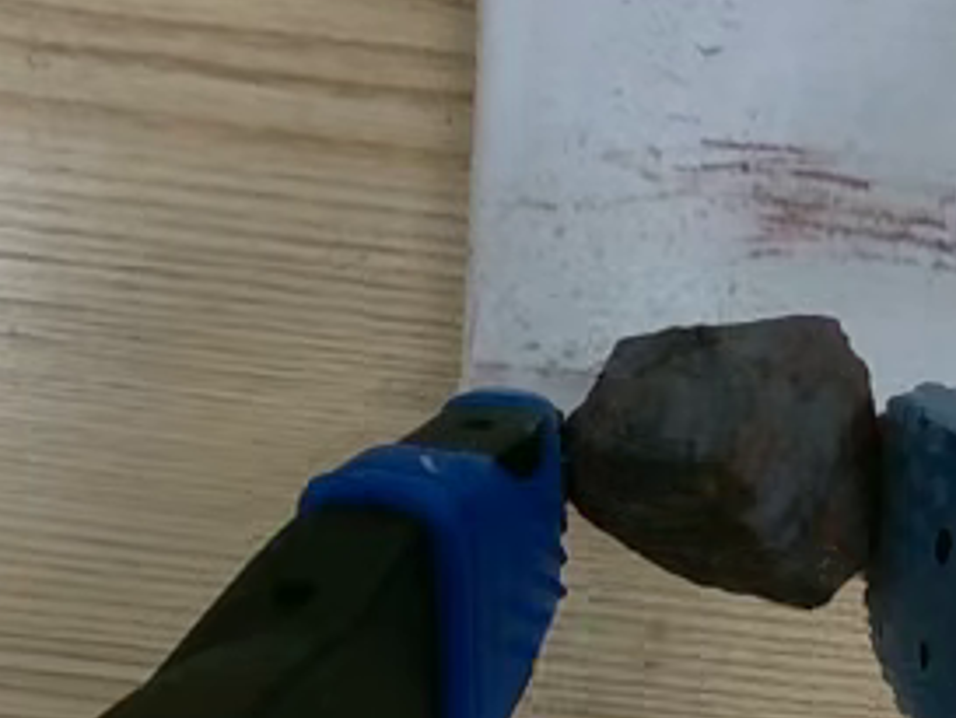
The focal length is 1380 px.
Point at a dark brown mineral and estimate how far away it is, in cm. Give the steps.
Location: (723, 436)
Edge pixels: (569, 460), (877, 460)
Apparent size = 877 - 569 = 308 px
Actual size ~ 3.2 cm
Depth = focal length * actual size / apparent size = 1380 * 3.2 / 308 = 14.3 cm
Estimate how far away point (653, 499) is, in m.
0.14
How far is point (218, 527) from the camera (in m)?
0.17
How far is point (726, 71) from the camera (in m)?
0.13
